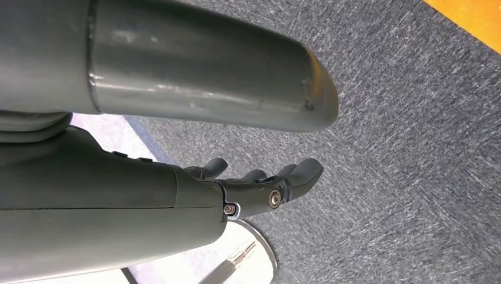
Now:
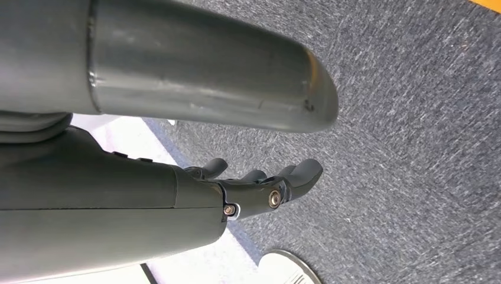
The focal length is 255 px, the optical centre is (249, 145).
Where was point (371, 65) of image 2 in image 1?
[327, 47]
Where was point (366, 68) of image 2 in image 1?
[322, 50]
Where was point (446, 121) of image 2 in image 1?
[386, 107]
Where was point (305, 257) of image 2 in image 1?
[258, 225]
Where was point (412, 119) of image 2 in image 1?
[358, 102]
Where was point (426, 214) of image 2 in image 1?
[363, 189]
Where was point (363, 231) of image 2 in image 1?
[310, 203]
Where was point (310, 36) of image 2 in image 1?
[272, 11]
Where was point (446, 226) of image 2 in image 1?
[377, 199]
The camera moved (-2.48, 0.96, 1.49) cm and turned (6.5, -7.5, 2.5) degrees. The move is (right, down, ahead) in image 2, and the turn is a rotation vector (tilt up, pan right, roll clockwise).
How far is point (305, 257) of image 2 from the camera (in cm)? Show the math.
In image 1: (258, 225)
Lens distortion: small
With the camera's turn undone = (258, 225) rotated by (-6.5, 7.5, -2.5) degrees = (297, 258)
Shift in x = 297 − 305 = -8 px, too small to triangulate
Depth by eye ≈ 85.9 cm
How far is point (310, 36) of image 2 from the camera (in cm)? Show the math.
In image 1: (272, 11)
Lens distortion: small
With the camera's turn undone = (272, 11) rotated by (-6.5, 7.5, -2.5) degrees = (299, 42)
Shift in x = 299 − 310 = -11 px
Pixels from centre = 299 − 249 = 50 px
Depth = (focal length × move right − pixels from centre × move ahead) / shift = (255 × (-2.48) − 50 × 1.49) / (-11) = (-632.4 − 74.5) / (-11) = -706.9 / (-11) = 64.3 cm
